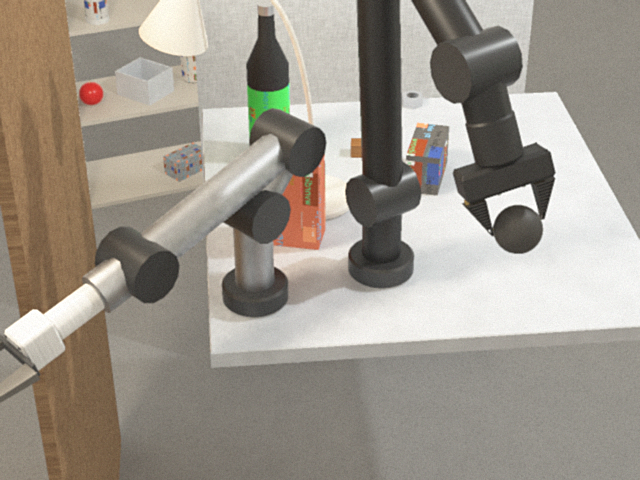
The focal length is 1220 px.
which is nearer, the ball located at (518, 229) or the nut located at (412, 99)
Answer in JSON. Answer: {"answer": "ball"}
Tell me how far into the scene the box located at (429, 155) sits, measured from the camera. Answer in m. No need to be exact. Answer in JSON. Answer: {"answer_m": 2.1}
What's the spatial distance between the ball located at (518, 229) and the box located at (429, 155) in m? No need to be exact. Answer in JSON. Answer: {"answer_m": 0.5}
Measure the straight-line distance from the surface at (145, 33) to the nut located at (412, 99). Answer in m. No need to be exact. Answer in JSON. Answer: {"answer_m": 0.7}
